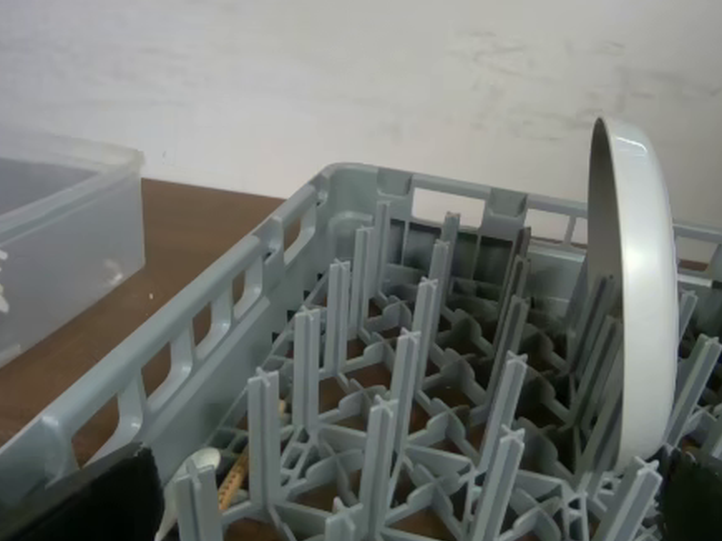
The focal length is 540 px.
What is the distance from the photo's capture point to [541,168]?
22.47 inches

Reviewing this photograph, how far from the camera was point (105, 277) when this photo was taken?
430 mm

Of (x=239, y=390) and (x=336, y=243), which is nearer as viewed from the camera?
(x=239, y=390)

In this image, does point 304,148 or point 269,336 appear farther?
point 304,148

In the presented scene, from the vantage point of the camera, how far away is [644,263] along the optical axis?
0.673ft

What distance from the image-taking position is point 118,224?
1.384 ft

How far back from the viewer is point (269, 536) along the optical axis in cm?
26.7

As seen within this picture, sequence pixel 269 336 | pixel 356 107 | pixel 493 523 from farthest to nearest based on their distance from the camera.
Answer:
pixel 356 107, pixel 269 336, pixel 493 523

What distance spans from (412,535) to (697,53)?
1.670 feet

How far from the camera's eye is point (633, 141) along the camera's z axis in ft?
0.758

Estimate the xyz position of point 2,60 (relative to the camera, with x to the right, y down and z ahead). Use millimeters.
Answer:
(-390, -230, 628)

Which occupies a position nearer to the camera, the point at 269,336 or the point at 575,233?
the point at 269,336

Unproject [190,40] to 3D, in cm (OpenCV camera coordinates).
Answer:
(-17.5, -23.7, 57.5)

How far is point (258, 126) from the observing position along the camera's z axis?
0.607 metres

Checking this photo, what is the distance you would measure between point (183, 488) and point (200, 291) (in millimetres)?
107

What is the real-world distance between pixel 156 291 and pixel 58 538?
0.395 metres

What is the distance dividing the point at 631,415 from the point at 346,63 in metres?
0.456

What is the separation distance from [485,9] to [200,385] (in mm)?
430

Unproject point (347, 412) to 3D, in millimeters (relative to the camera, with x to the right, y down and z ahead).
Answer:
(-7, 87, 332)

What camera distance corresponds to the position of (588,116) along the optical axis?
0.536 m

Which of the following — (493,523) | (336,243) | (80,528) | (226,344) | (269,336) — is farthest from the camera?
(336,243)

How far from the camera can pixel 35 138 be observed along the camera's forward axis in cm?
47.7

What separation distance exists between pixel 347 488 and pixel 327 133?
0.410 metres
